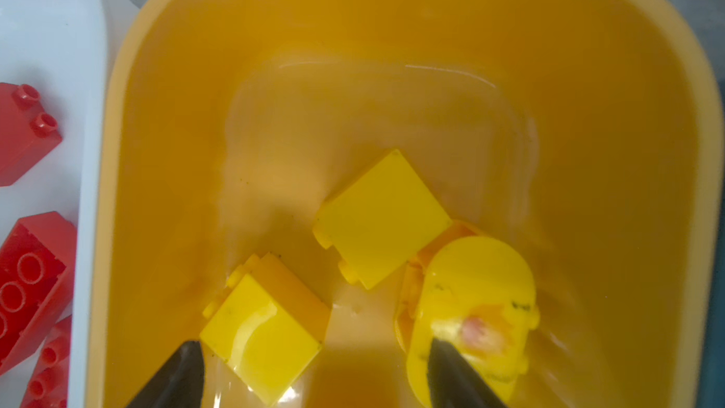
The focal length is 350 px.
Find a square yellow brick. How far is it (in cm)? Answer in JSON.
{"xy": [264, 336], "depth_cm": 13.3}
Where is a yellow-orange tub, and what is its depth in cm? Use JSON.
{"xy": [686, 173], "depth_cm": 8.7}
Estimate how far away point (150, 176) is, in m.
0.12
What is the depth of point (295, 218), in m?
0.16
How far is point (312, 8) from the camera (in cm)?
12.0
